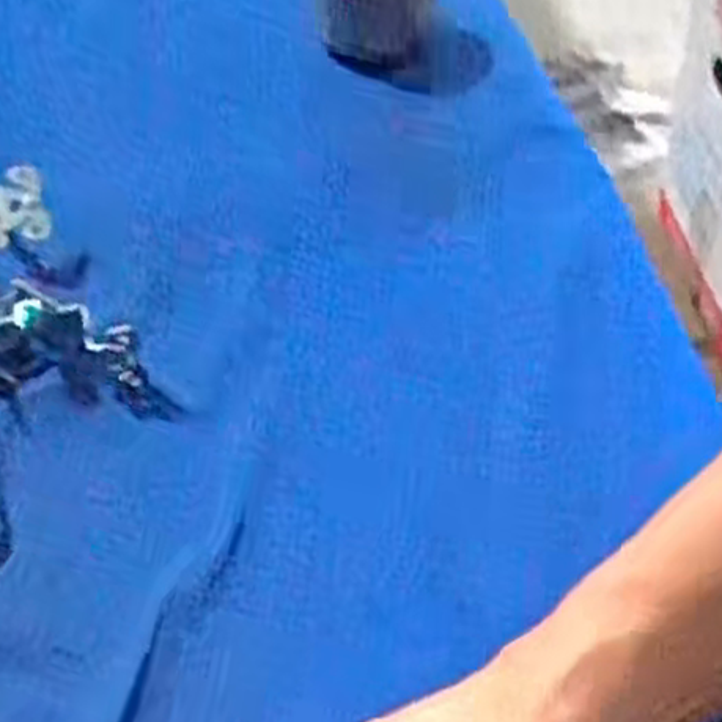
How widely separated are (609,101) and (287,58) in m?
1.287

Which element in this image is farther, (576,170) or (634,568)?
(576,170)

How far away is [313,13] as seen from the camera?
604 millimetres

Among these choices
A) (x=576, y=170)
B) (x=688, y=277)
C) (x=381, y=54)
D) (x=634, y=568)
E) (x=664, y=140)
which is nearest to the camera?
(x=634, y=568)

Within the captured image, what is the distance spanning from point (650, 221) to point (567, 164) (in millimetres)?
786

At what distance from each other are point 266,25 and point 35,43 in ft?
0.538

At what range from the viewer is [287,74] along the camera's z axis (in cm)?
63.6

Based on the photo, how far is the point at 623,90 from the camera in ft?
5.875

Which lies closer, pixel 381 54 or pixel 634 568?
pixel 634 568

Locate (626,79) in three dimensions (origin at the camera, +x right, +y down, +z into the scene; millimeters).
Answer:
(407, -431, 1771)

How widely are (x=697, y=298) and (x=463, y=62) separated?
2.919 ft

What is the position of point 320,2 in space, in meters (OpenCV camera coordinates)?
(-0.020, -0.182, 0.600)

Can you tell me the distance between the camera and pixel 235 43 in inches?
25.56

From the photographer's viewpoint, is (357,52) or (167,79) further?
(167,79)

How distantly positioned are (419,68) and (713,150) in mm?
817

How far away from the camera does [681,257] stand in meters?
1.347

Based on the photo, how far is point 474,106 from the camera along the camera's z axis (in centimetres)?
55.6

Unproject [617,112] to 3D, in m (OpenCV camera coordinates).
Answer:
(0.407, -0.395, 1.837)

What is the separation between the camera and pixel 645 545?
0.319 metres

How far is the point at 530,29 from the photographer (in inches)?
70.19

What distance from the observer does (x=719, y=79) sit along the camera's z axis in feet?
3.774

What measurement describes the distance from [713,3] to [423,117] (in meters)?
0.598

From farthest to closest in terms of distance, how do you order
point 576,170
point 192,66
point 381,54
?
point 192,66
point 381,54
point 576,170
